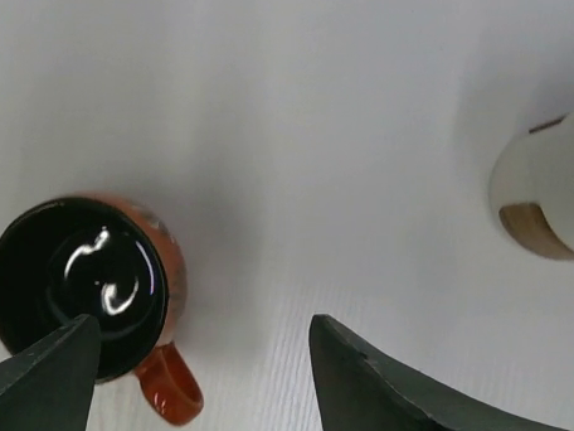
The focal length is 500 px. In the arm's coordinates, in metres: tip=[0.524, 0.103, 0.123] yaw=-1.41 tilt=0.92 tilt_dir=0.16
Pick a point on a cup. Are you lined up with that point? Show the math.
Cup: at (96, 255)
Going straight down, the gripper lands at: (204, 308)
Offset right in the image ≈ -0.048 m
Offset up in the image ≈ 0.025 m
Image right, in the arm's axes = (cos(yaw), sin(yaw)) = (cos(-1.41), sin(-1.41)) = (0.160, -0.987)
Image up, in the arm's axes = (-sin(yaw), cos(yaw)) = (0.987, 0.160)
Move = offset right × image right + offset up × image up = -0.048 × (0.160, -0.987) + 0.025 × (0.987, 0.160) = (0.017, 0.051) m
New position = tip + move = (0.524, 0.103) + (0.017, 0.051) = (0.541, 0.154) m
Length of the move = √(0.017² + 0.051²) = 0.054 m
Lined up (within 0.02 m)? 0.054 ≥ 0.02, so no
